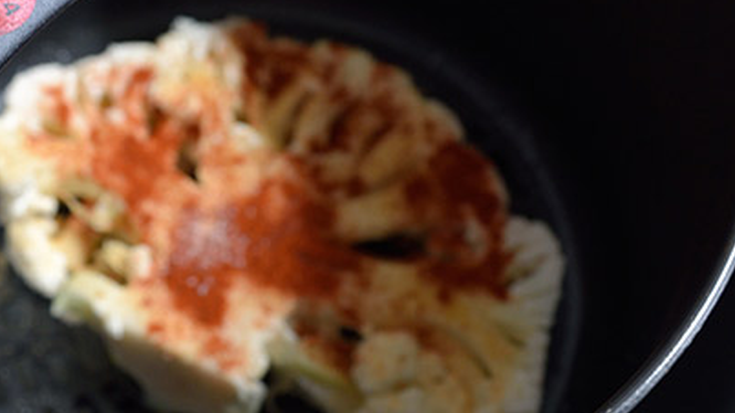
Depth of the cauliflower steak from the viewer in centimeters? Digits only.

37.0

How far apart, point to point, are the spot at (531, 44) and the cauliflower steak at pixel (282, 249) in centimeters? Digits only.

8.7

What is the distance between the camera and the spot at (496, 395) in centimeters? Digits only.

34.4

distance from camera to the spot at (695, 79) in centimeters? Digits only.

33.5

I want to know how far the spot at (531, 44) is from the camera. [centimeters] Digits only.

39.7

